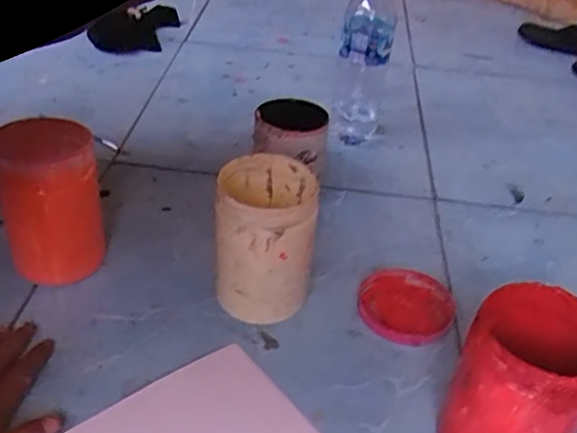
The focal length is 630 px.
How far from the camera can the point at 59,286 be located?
1.963 ft

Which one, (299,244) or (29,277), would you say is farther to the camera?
(29,277)

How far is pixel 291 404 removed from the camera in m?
0.51

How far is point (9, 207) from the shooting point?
55.6 cm

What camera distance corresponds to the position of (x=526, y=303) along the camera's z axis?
472 millimetres

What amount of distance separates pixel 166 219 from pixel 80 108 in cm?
26.8

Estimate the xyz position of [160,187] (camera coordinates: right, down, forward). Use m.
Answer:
(-0.153, -0.034, 0.748)

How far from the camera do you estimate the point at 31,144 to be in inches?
21.28

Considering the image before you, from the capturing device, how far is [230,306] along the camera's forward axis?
57.3 centimetres

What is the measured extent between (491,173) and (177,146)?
42.3cm

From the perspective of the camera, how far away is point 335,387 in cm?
53.5

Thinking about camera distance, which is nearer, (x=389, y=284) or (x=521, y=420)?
(x=521, y=420)

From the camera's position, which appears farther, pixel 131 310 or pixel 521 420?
pixel 131 310

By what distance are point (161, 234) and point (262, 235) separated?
0.651 ft

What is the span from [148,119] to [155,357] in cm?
42.3

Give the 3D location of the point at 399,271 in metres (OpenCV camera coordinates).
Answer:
(0.112, 0.055, 0.642)

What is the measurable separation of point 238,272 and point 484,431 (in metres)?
0.23

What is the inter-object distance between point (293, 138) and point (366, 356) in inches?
10.15

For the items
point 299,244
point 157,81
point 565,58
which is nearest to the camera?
point 299,244

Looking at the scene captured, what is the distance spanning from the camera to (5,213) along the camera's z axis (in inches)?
22.02

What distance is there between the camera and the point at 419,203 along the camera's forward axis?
2.486 feet

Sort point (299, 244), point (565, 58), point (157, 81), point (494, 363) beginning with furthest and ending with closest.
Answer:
point (565, 58) > point (157, 81) > point (299, 244) > point (494, 363)

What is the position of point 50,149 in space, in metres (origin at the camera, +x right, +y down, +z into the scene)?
(-0.205, -0.058, 0.539)
